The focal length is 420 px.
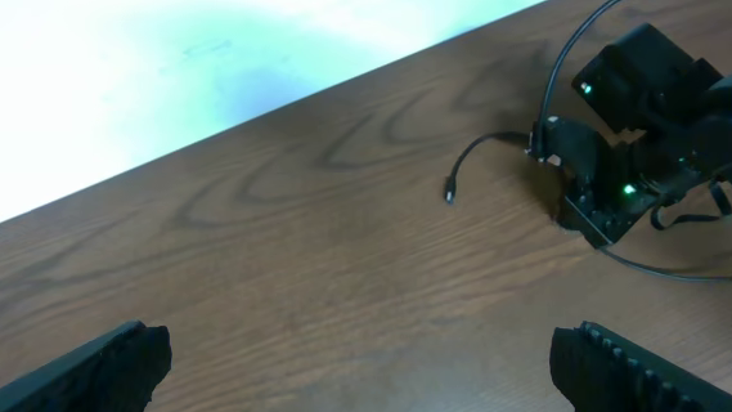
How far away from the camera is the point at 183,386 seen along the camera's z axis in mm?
470

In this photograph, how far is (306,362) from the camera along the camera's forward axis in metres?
0.47

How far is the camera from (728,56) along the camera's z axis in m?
0.57

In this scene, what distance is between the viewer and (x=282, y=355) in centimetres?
47.5

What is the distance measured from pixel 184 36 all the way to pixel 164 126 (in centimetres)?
14.4

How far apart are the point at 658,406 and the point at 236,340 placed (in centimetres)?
47.7

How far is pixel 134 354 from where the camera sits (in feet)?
0.27

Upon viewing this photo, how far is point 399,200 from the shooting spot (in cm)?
52.9

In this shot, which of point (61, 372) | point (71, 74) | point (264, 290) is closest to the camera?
point (61, 372)

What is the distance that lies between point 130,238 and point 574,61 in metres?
0.65

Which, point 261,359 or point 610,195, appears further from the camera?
point 261,359

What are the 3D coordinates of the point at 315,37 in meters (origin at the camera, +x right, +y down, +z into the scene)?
(-0.060, -0.201, 0.496)

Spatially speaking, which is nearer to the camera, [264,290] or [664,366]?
[664,366]

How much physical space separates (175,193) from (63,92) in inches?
6.93

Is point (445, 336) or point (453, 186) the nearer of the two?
point (445, 336)

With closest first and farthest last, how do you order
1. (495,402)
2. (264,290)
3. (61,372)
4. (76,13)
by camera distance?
(61,372), (76,13), (495,402), (264,290)

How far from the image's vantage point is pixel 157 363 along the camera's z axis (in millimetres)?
94

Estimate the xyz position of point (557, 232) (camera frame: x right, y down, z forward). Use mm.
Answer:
(231, 32, 504)

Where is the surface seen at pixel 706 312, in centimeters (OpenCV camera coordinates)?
(37.9, 11.8, 46.5)

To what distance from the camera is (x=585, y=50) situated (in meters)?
0.59

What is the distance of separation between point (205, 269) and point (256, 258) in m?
0.07

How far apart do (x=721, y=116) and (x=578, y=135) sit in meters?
0.16

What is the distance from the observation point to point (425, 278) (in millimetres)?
495
